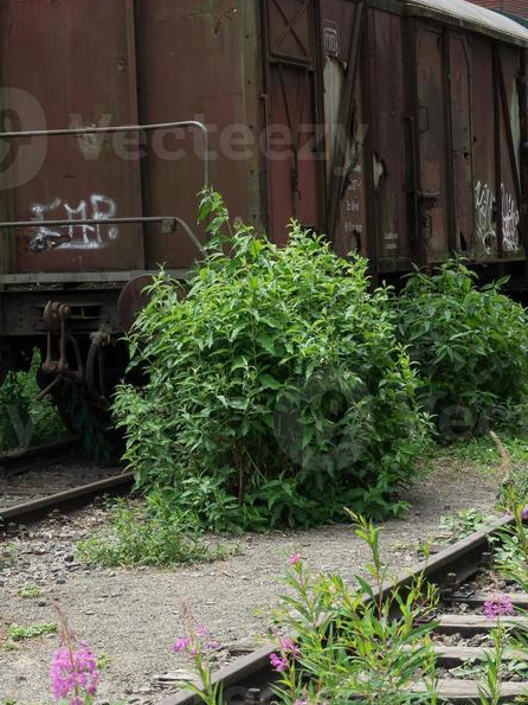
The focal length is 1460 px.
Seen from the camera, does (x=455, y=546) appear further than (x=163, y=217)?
No

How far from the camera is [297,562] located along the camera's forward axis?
126 inches

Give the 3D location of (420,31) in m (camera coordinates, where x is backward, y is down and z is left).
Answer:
(-12.96, -2.80, -1.37)

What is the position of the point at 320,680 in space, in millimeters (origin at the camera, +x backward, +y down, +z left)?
(-3458, 783, -134)

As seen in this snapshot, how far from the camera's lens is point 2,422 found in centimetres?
1169

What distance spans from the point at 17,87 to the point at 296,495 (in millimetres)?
4046

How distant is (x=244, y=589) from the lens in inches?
279

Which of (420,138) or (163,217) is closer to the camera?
(163,217)

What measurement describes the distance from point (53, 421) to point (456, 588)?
6.55 meters

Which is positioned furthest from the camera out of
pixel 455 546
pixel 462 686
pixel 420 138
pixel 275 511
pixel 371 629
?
pixel 420 138

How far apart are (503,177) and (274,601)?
9534 mm

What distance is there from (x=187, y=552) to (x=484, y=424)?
175 inches

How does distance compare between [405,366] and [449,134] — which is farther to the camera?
[449,134]

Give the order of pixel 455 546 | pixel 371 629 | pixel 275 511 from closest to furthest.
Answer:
1. pixel 371 629
2. pixel 455 546
3. pixel 275 511

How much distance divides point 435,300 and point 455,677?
678 centimetres

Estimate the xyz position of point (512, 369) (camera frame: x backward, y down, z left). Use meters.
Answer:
(-11.91, 0.14, -2.02)

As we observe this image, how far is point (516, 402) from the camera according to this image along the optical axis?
12.1 m

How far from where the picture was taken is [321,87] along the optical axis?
11109 mm

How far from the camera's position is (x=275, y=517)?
8.62 metres

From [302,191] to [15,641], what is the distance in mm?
5350

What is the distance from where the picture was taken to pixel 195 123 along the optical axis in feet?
32.3

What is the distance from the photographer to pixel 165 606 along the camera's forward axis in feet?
22.3

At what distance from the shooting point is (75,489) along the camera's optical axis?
371 inches
